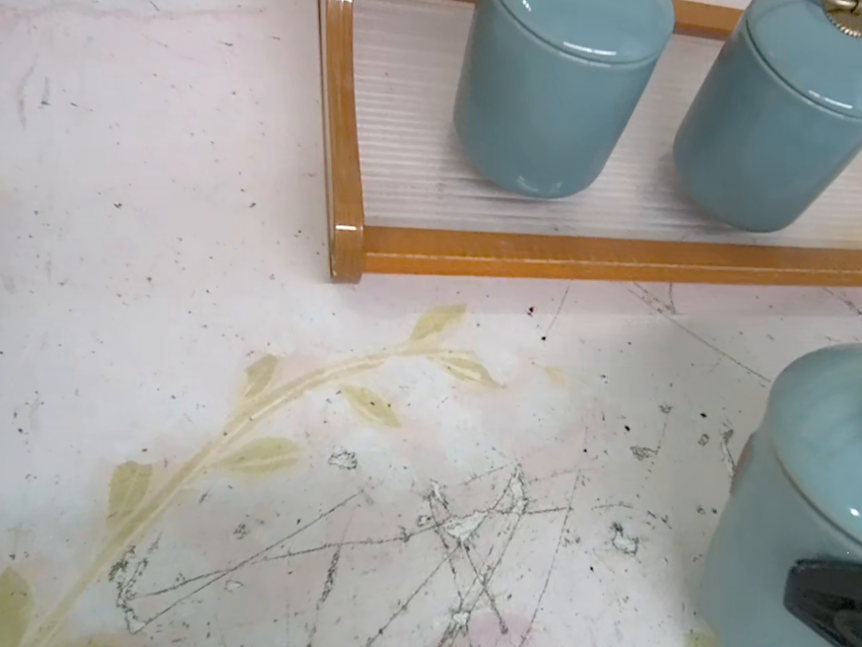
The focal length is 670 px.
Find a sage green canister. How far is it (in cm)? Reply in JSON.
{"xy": [801, 88], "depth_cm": 26.3}
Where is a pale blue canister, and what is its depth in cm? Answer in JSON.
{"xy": [570, 31], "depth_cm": 23.5}
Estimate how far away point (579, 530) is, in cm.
25.7
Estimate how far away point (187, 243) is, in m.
0.268
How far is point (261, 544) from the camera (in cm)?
22.5
